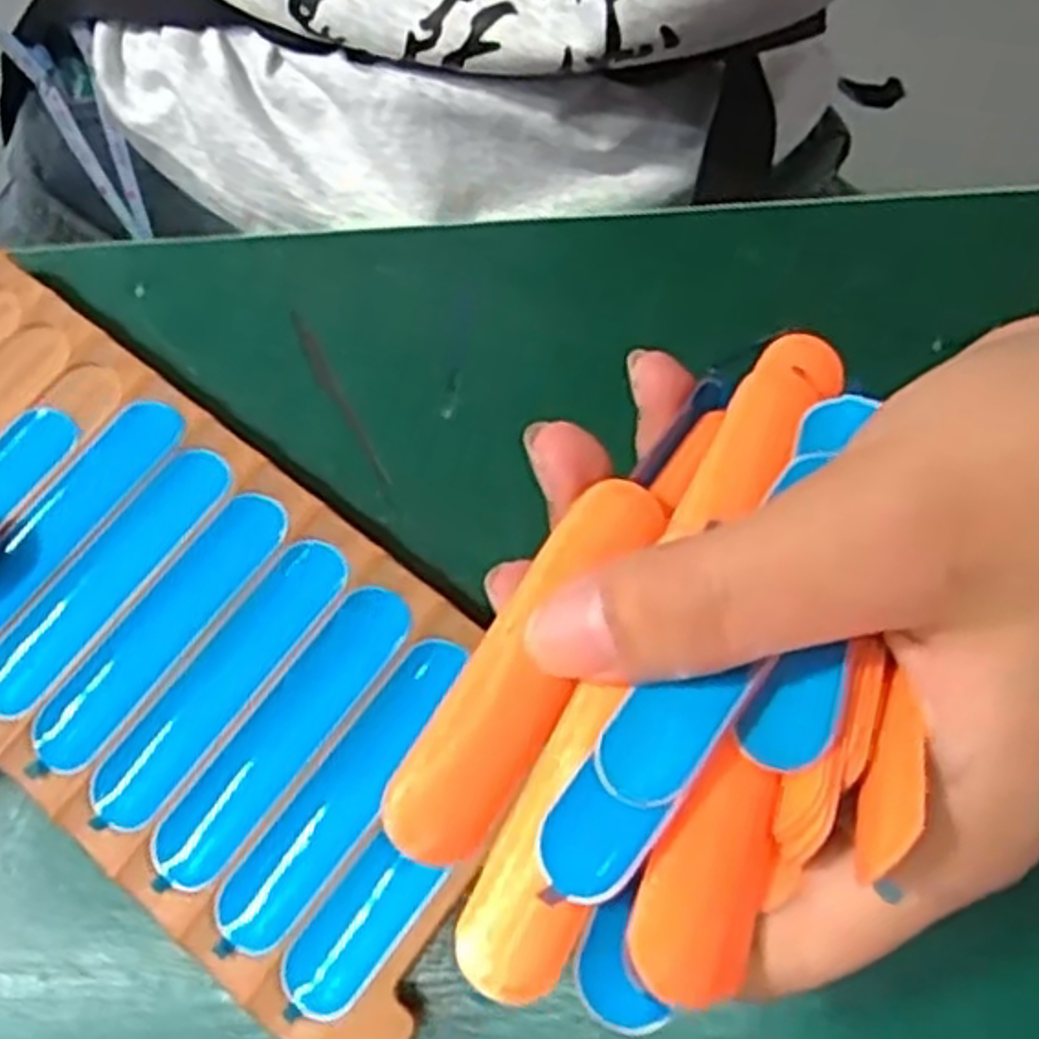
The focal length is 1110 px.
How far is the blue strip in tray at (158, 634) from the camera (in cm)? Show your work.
Edges: (276, 500), (35, 769)
True span ≈ 6.9 cm
Span in pixels = √((276 − 35)² + (769 − 500)²) = 361 px
Depth = focal length × true span ÷ span in pixels = 1110 × 6.9 ÷ 361 = 21.2 cm
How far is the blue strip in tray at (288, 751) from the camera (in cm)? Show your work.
Edges: (399, 595), (158, 888)
True span ≈ 7.0 cm
Span in pixels = √((399 − 158)² + (888 − 595)²) = 379 px
Depth = focal length × true span ÷ span in pixels = 1110 × 7.0 ÷ 379 = 20.5 cm
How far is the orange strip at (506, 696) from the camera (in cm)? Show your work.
Edges: (634, 483), (412, 858)
True span ≈ 6.5 cm
Span in pixels = √((634 − 412)² + (858 − 483)²) = 436 px
Depth = focal length × true span ÷ span in pixels = 1110 × 6.5 ÷ 436 = 16.5 cm
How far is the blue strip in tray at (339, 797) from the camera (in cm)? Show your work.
Edges: (461, 651), (218, 953)
True span ≈ 7.0 cm
Span in pixels = √((461 − 218)² + (953 − 651)²) = 388 px
Depth = focal length × true span ÷ span in pixels = 1110 × 7.0 ÷ 388 = 20.0 cm
